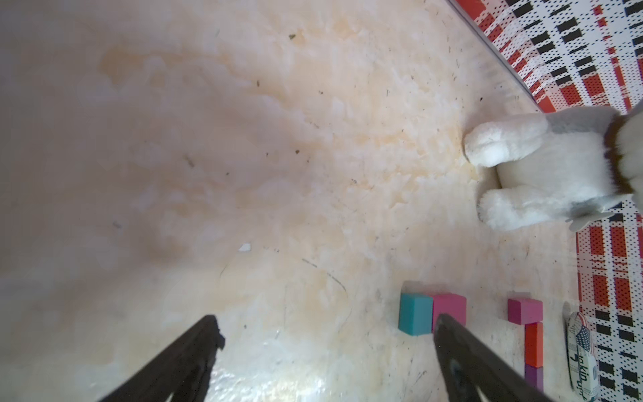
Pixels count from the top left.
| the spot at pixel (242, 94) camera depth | 146 millimeters |
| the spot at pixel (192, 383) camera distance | 81 millimeters |
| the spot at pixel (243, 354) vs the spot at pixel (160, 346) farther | The spot at pixel (243, 354) |
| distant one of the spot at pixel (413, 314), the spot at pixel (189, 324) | The spot at pixel (413, 314) |
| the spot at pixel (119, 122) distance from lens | 112 millimeters |
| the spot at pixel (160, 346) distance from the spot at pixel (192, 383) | 51 millimeters |
